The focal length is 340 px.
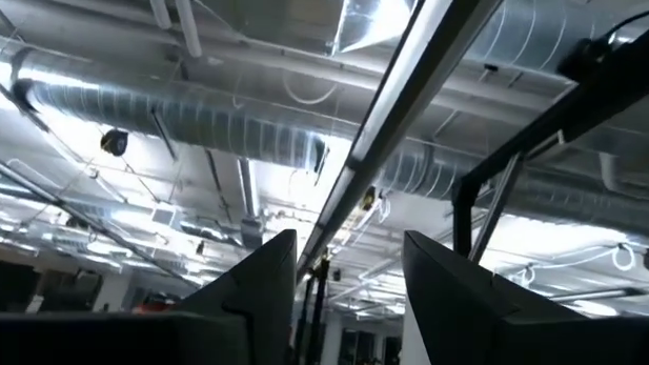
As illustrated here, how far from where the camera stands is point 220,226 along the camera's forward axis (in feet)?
16.84

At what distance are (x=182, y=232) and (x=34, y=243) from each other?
233.3 cm

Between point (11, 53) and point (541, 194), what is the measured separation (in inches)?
162.10

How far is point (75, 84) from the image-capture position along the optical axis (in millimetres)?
2504

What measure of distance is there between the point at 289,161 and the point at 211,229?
289.3cm

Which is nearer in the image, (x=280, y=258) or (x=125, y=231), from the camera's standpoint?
(x=280, y=258)

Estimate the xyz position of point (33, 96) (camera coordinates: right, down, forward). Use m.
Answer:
(-2.240, -0.663, 2.597)

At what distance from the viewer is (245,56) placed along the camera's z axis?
232.1 centimetres

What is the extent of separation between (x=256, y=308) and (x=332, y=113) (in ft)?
8.64

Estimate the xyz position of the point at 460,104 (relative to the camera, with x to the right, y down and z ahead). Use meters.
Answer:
(0.883, -0.507, 2.219)

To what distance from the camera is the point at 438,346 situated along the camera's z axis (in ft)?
0.26

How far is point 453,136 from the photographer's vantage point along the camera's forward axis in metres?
2.68

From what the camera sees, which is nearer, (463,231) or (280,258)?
(280,258)

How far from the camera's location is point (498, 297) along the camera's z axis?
0.06m

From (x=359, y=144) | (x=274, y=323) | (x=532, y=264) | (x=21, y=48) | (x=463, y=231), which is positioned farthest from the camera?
(x=532, y=264)

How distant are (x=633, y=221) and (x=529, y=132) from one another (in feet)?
9.83

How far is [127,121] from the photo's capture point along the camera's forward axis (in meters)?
2.66

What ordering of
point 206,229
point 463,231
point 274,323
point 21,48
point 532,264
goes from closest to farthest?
1. point 274,323
2. point 463,231
3. point 21,48
4. point 532,264
5. point 206,229

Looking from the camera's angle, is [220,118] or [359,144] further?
[220,118]

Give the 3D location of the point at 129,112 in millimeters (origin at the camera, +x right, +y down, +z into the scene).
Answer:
(-1481, -537, 2580)

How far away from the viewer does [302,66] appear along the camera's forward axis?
232.9 cm

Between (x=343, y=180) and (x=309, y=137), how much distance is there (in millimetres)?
604

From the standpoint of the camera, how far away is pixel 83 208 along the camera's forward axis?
4.89m
